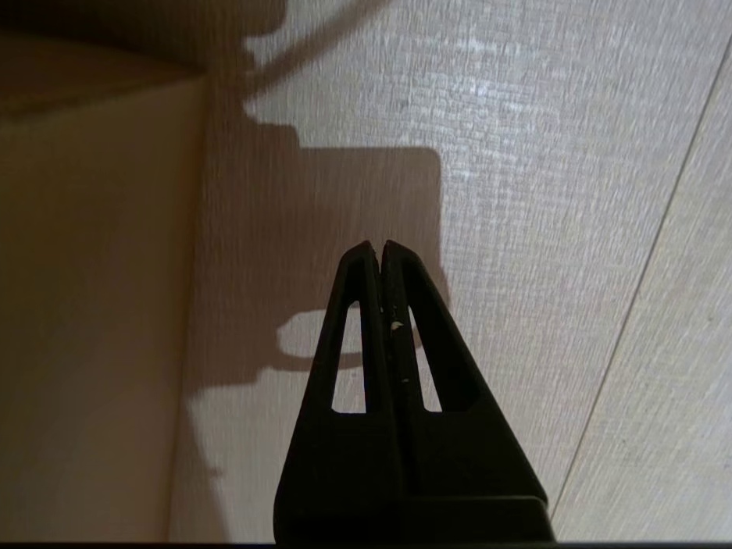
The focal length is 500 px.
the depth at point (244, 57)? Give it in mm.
About 142 millimetres
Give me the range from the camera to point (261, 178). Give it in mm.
About 156 millimetres
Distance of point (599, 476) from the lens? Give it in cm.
About 21.5 centimetres
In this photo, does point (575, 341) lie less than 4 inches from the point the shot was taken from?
No
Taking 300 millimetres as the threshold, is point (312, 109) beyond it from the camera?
No
